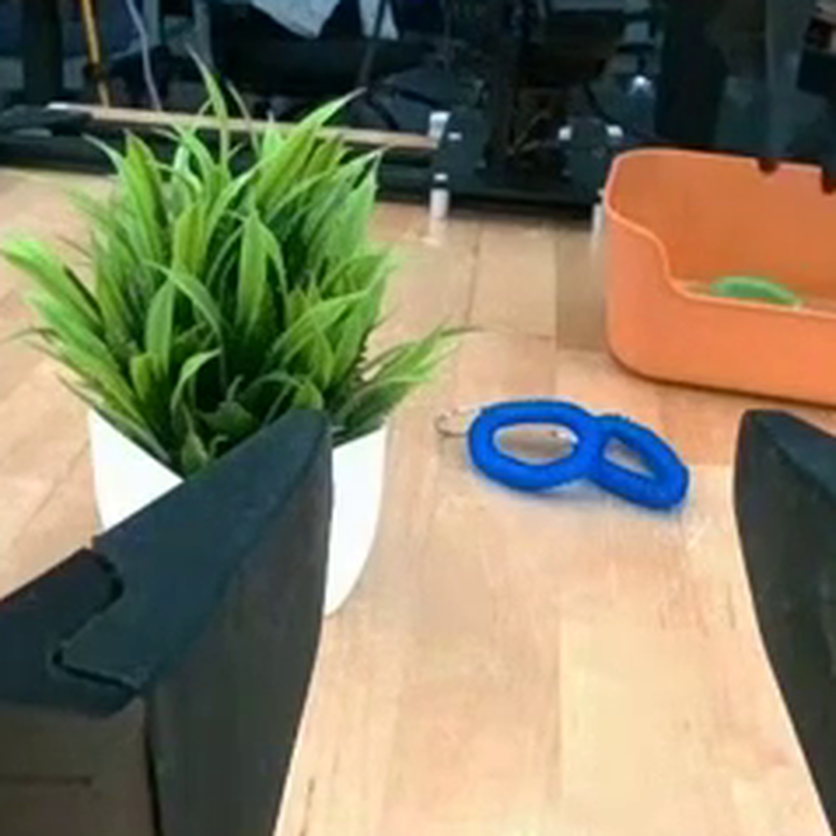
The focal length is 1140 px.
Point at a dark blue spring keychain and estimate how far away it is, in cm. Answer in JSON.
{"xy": [652, 484], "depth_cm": 44.5}
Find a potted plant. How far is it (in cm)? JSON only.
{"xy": [208, 309], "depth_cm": 29.3}
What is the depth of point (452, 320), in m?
0.59
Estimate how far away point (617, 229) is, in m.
0.52
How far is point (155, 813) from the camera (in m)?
0.06
